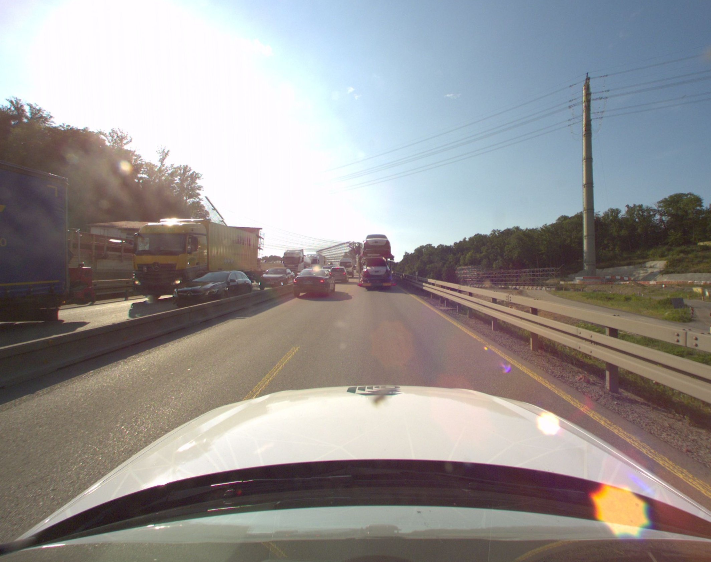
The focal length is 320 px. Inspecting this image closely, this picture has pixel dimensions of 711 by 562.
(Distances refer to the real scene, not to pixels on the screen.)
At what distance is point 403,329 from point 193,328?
5363 mm

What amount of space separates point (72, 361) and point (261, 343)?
2.92 m

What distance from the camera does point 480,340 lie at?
258 inches

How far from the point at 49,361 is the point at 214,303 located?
17.1ft

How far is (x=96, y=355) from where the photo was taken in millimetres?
5884

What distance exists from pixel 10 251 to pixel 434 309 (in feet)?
38.5

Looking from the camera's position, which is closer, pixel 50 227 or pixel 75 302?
pixel 50 227

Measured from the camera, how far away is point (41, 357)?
503 centimetres

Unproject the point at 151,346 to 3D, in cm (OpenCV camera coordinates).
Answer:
(-396, 125, 657)

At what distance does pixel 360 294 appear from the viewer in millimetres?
18353

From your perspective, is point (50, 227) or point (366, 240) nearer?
point (50, 227)

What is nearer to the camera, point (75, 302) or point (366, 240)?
point (75, 302)

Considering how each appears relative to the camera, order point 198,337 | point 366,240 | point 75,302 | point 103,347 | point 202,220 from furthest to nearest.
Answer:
1. point 366,240
2. point 202,220
3. point 75,302
4. point 198,337
5. point 103,347

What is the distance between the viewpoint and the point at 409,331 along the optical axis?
7580 mm

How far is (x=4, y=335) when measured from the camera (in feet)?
26.7

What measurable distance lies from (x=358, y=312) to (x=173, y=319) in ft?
17.4

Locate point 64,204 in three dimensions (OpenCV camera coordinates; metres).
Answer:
(-8.17, -2.14, 9.39)

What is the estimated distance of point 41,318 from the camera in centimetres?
962

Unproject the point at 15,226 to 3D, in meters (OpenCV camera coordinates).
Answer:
(-8.23, -1.33, 8.19)

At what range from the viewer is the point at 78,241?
10.8 meters

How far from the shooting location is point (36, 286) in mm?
8720

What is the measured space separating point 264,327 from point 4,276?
6.08 meters

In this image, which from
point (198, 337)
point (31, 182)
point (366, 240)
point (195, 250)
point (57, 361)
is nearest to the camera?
point (57, 361)
